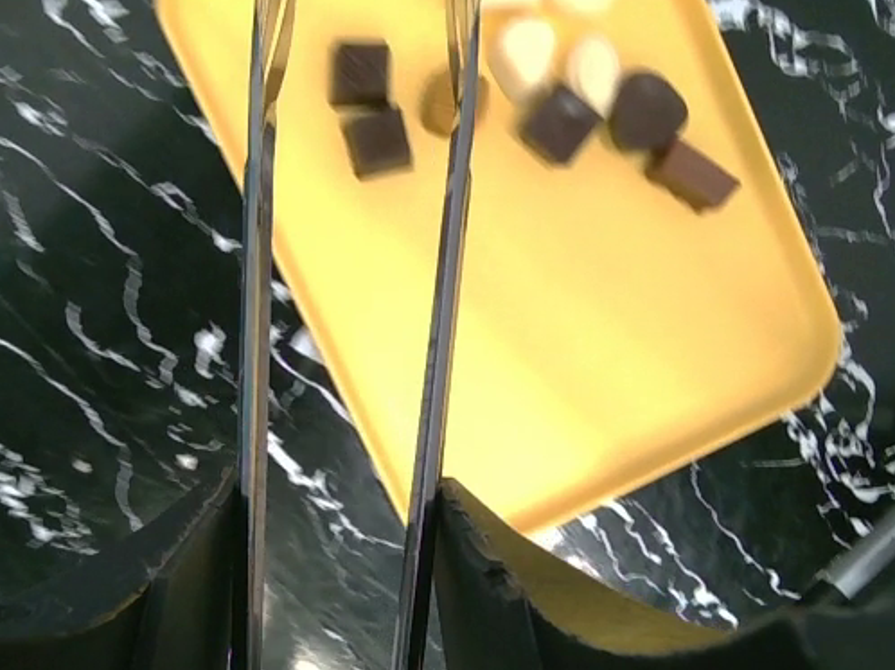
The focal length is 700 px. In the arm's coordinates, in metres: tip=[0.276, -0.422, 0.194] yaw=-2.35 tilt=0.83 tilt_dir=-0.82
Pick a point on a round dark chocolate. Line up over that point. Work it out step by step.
Round dark chocolate: pixel (651, 110)
Spot straight below the gripper: (323, 431)
Error right in the image: about 0.139 m
Error up in the image: about 0.143 m
Image right, in the arm's axes = (cos(yaw), sin(yaw)) = (cos(-2.35), sin(-2.35)) = (-0.703, -0.711)
Image up, in the arm's axes = (-sin(yaw), cos(yaw)) = (0.711, -0.703)
Move = error right * image right + error up * image up = 0.139 * (-0.703, -0.711) + 0.143 * (0.711, -0.703) = (0.004, -0.199) m
New position = tip + move = (0.276, -0.422) + (0.004, -0.199) = (0.280, -0.621) m
Distance to move = sqrt(0.004^2 + (-0.199)^2) = 0.199 m
Lined up already (within 0.02 m)? 0.199 >= 0.02, so no
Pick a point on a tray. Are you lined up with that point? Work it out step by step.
Tray: pixel (638, 329)
Spot straight below the gripper: (323, 431)
Error right in the image: about 0.146 m
Error up in the image: about 0.050 m
Image right, in the arm's axes = (cos(yaw), sin(yaw)) = (cos(-2.35), sin(-2.35)) = (-0.703, -0.711)
Image up, in the arm's axes = (-sin(yaw), cos(yaw)) = (0.711, -0.703)
Move = error right * image right + error up * image up = 0.146 * (-0.703, -0.711) + 0.050 * (0.711, -0.703) = (-0.067, -0.139) m
New position = tip + move = (0.276, -0.422) + (-0.067, -0.139) = (0.209, -0.561) m
Distance to move = sqrt((-0.067)^2 + (-0.139)^2) = 0.154 m
Lined up (within 0.02 m)? 0.154 >= 0.02, so no
